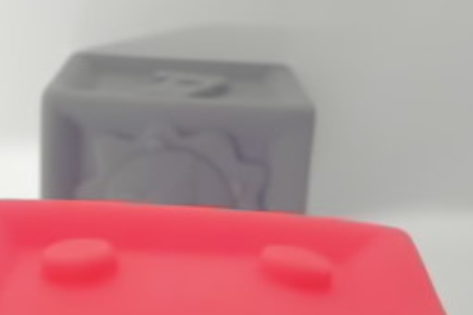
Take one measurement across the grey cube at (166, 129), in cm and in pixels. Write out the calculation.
Physical size ≈ 5.3 cm
Edges: (43, 123), (310, 138)
Size in pixels = √((310 - 43)² + (138 - 123)²) = 267 px
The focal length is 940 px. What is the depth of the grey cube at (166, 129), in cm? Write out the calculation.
Depth = focal length × physical size / size in pixels = 940 × 5.3 / 267 = 18.7 cm
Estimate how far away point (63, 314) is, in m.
0.082
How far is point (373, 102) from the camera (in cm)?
23.8
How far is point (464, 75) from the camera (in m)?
0.236
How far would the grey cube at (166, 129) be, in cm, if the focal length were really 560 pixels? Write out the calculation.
Depth = focal length × physical size / size in pixels = 560 × 5.3 / 267 = 11.1 cm
